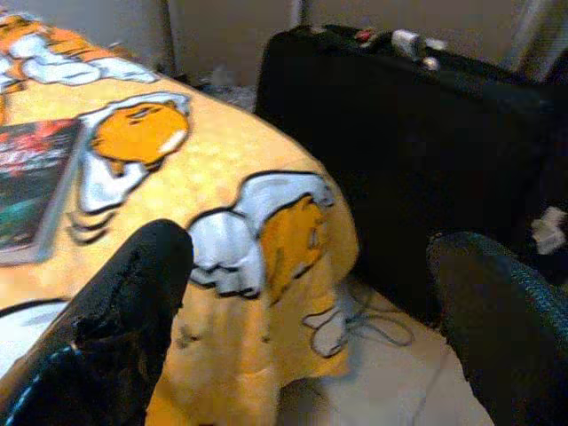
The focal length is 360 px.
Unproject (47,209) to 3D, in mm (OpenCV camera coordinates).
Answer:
(-210, 2, 320)

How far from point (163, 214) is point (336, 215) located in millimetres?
309

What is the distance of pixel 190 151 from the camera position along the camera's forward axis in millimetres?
427

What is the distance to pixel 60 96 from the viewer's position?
0.497 meters

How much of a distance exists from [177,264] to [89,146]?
37.5 centimetres

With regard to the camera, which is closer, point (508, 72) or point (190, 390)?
point (190, 390)

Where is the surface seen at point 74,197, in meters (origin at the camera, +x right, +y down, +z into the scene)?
(-0.202, -0.010, 0.349)

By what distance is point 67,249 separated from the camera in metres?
0.315

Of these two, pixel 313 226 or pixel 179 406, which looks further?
pixel 313 226

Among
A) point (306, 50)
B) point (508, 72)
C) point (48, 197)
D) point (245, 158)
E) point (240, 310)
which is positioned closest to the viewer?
point (48, 197)

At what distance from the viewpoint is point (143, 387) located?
0.070 m

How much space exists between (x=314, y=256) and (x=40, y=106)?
16.42 inches

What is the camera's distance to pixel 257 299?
0.411 meters

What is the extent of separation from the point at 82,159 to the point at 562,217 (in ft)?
3.095

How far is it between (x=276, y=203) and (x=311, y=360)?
0.330 meters

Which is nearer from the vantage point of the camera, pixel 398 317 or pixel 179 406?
pixel 179 406

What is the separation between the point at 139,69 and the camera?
2.026ft

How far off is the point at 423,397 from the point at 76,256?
793 mm

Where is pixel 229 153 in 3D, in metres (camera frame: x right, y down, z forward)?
(-0.064, -0.066, 0.439)

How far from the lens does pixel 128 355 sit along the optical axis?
6.4 centimetres

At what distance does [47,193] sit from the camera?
13.20 inches

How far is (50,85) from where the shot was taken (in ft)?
1.720

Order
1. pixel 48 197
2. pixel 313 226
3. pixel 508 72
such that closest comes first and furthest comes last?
pixel 48 197, pixel 313 226, pixel 508 72
